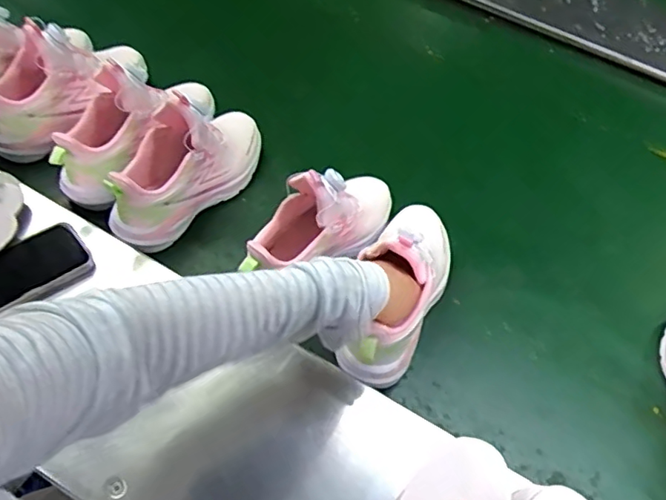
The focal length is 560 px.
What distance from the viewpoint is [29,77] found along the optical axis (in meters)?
0.715

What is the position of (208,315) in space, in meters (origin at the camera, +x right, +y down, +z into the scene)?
(-0.095, 0.050, 0.430)

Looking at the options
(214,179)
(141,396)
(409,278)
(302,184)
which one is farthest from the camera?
(214,179)

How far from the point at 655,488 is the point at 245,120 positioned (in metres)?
0.656

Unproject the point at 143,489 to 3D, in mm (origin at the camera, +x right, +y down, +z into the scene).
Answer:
(-194, 245, 575)

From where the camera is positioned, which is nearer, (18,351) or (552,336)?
(18,351)

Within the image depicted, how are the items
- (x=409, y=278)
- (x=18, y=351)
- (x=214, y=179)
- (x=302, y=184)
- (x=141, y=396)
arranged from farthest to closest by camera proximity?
(x=214, y=179) > (x=302, y=184) > (x=409, y=278) > (x=141, y=396) > (x=18, y=351)

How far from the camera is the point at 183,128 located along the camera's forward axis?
2.216 ft

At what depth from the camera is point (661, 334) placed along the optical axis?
705mm

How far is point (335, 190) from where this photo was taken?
24.45 inches

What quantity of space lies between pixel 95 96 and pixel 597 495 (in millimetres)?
750

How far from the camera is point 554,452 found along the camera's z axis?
1.994 ft

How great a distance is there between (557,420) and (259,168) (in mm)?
484

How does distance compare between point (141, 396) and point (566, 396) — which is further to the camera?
point (566, 396)

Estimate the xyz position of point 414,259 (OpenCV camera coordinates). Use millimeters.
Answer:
(82, 9, 570)

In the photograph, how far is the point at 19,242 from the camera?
0.622 metres

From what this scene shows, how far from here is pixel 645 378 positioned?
0.662 m

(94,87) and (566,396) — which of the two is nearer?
(566,396)

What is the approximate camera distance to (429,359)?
643 millimetres

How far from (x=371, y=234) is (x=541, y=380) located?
26.7 centimetres

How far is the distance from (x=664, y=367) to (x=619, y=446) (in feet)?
0.416

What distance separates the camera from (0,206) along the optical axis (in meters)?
0.636

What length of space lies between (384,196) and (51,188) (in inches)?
16.85
